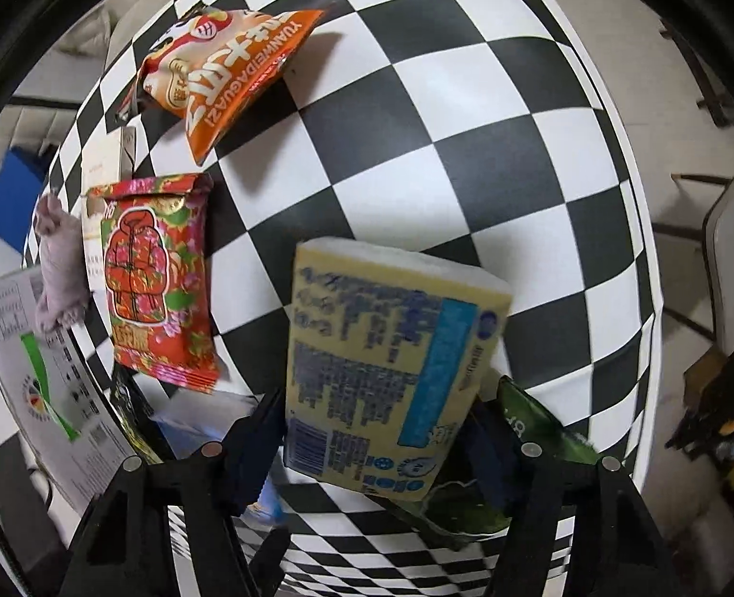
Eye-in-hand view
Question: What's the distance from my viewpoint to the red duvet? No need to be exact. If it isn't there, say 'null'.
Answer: null

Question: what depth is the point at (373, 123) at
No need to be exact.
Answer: It's 4 inches away.

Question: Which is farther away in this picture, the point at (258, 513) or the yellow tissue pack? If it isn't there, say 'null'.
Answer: Probably the point at (258, 513).

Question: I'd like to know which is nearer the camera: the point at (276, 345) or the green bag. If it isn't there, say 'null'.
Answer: The green bag is nearer the lens.

